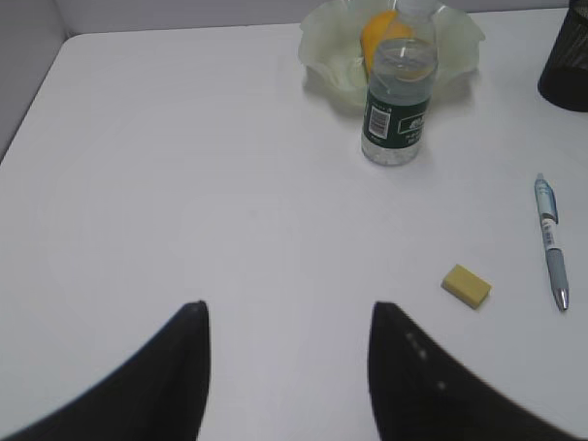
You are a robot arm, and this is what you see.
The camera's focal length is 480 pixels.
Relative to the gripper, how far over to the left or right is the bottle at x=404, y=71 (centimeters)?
Centering the tool tip on the bottle at x=404, y=71 calls for a sideways translation of 10.4 cm right.
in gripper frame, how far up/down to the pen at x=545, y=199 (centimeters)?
In the tool frame, the vertical correction needed to align with the pen at x=545, y=199 is 7.3 cm down.
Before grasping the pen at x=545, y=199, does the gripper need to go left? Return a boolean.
False
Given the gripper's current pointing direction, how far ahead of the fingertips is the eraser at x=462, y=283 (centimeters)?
The along-axis distance from the fingertips to the eraser at x=462, y=283 works out to 24.0 cm.
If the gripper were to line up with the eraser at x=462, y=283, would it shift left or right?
For alignment with the eraser at x=462, y=283, the direction of travel is right.
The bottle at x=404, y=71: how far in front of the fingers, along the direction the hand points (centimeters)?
The gripper's remaining advance to be level with the bottle at x=404, y=71 is 32.9 cm.
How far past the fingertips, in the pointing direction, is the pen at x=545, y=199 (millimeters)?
The fingertips would draw even with the pen at x=545, y=199 after a forward move of 316 mm.
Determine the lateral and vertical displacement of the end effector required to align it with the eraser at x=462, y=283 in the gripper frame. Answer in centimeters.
The in-plane displacement from the gripper axis to the eraser at x=462, y=283 amounts to 14.4 cm right and 11.8 cm down.
